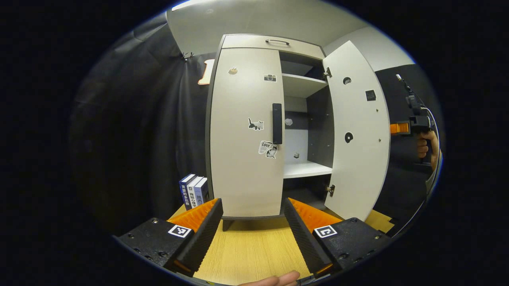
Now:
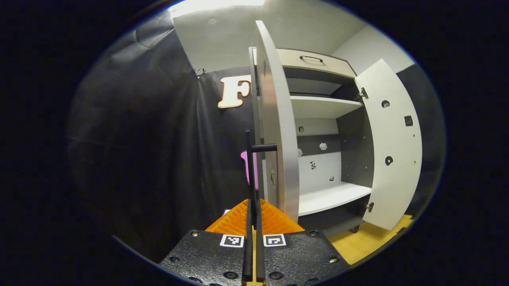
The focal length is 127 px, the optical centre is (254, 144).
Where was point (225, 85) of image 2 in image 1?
[207, 66]
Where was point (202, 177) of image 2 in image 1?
[177, 146]
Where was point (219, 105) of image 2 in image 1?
[199, 82]
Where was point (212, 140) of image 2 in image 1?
[189, 112]
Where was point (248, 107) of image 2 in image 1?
hidden
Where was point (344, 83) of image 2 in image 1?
[315, 65]
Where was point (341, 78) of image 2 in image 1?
[310, 59]
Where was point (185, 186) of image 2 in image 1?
[160, 151]
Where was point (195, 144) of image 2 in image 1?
[175, 116]
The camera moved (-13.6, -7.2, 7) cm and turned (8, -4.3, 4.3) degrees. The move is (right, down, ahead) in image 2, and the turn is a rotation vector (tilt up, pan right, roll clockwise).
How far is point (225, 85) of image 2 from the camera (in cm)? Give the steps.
In image 1: (207, 66)
Lens distortion: too large to triangulate
Depth ≈ 80.8 cm
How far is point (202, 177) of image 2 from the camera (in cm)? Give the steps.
In image 1: (177, 146)
Lens distortion: too large to triangulate
Depth ≈ 70.3 cm
